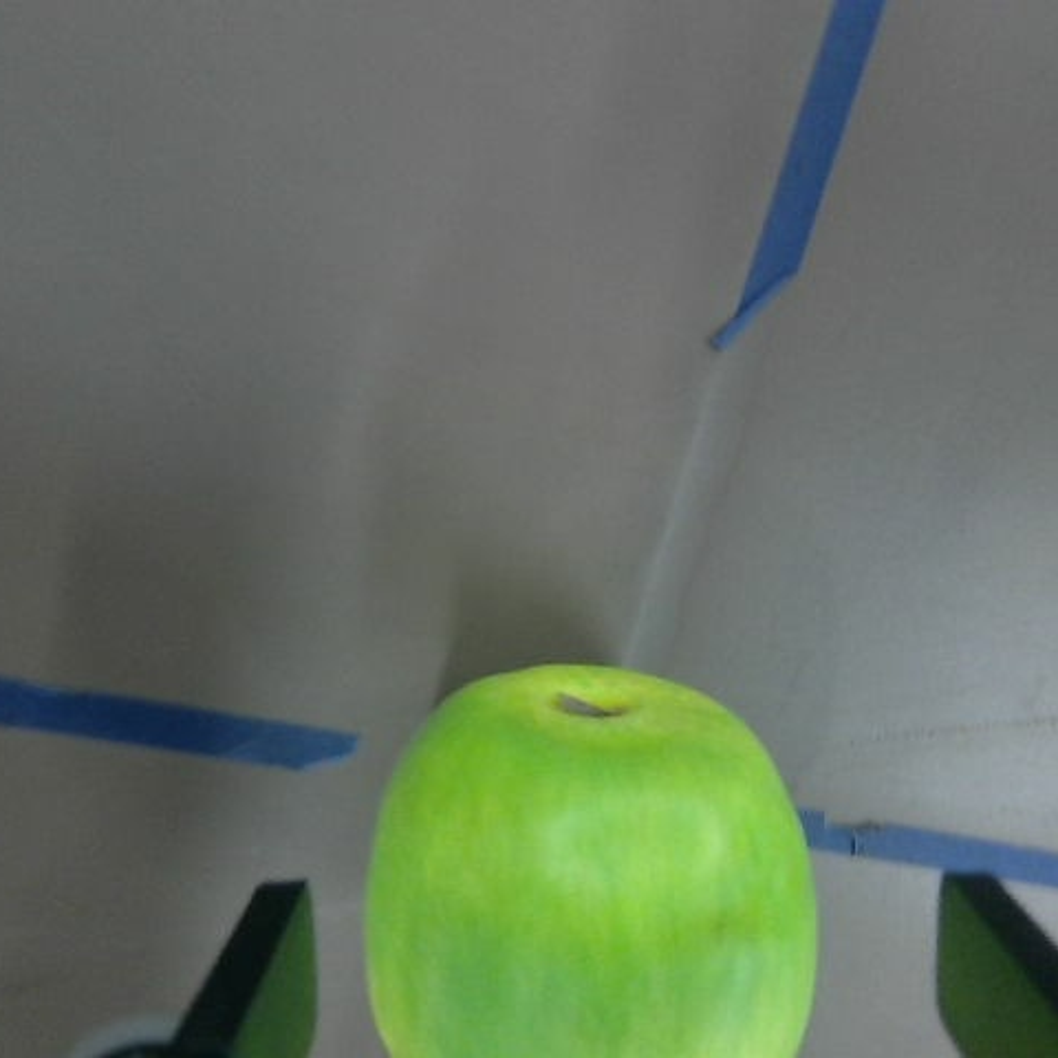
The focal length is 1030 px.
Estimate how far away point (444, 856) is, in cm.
15.4
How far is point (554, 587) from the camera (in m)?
0.202
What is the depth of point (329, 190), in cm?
17.3
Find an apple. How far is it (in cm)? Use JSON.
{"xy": [589, 876], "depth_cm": 14.7}
